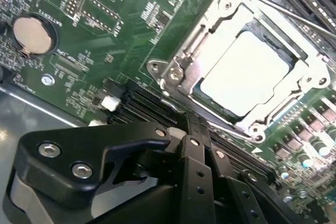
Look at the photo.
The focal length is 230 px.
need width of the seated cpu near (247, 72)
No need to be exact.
4 centimeters.
